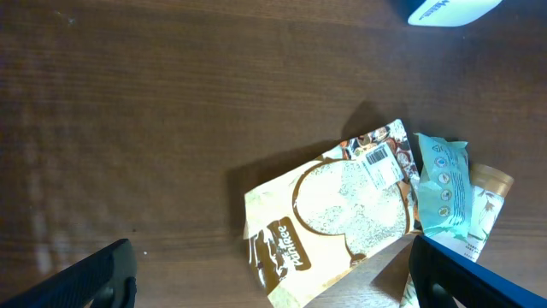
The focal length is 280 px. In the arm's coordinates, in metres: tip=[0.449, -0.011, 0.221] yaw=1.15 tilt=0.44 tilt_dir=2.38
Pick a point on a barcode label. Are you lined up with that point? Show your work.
Barcode label: pixel (379, 154)
Going straight down, the gripper lands at: (243, 175)
Gap right in the image ≈ 0.162 m
Gap up in the image ≈ 0.025 m
Image right, in the arm's axes = (cos(yaw), sin(yaw)) = (cos(1.15), sin(1.15)) = (0.408, 0.913)
Image up, in the arm's axes = (-sin(yaw), cos(yaw)) = (-0.913, 0.408)
Move = gap right · image right + gap up · image up = 0.162 · (0.408, 0.913) + 0.025 · (-0.913, 0.408) = (0.043, 0.158) m
Goal = tip + move = (0.449, -0.011) + (0.043, 0.158) = (0.492, 0.147) m
Distance to move = √(0.043² + 0.158²) = 0.164 m
Lined up (within 0.02 m)? 0.164 ≥ 0.02, so no
